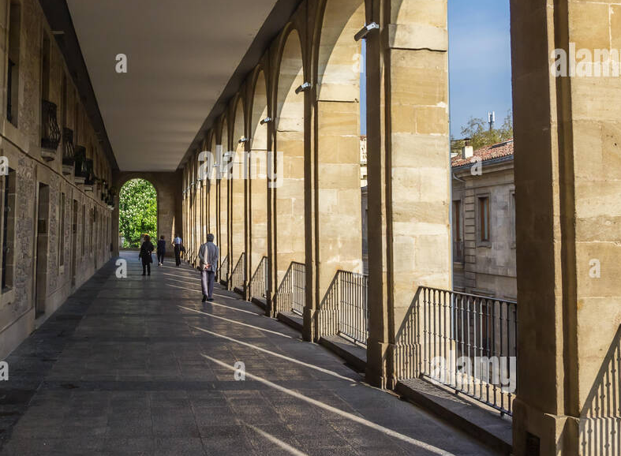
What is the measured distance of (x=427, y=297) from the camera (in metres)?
6.53

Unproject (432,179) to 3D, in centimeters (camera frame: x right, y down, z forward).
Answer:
(125, -51, 675)

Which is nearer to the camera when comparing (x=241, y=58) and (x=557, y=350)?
(x=557, y=350)

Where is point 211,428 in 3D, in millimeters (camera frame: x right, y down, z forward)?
(-780, 1571, 4997)

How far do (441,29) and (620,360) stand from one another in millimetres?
3987

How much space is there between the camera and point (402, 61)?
21.9 ft

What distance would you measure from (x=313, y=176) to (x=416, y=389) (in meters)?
4.17

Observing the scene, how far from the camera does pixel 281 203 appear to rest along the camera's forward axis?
12377 millimetres

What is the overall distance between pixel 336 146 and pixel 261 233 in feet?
20.6

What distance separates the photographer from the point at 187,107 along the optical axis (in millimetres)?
17574

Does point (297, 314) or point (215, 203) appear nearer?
point (297, 314)

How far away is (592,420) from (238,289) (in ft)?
45.0

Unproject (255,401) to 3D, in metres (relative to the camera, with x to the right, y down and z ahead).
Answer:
(-0.52, 1.59, 5.88)

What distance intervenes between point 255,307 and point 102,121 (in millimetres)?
9401

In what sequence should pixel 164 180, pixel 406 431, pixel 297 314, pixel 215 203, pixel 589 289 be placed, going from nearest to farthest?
pixel 589 289, pixel 406 431, pixel 297 314, pixel 215 203, pixel 164 180

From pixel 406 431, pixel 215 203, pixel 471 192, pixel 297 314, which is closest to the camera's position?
pixel 406 431

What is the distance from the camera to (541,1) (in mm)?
4108

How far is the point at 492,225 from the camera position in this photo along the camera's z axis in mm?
24496

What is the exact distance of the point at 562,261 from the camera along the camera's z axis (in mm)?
4015

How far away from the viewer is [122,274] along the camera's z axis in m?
22.5

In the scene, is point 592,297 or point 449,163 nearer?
point 592,297

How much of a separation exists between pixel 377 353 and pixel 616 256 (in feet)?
10.6

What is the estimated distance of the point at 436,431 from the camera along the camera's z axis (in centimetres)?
523
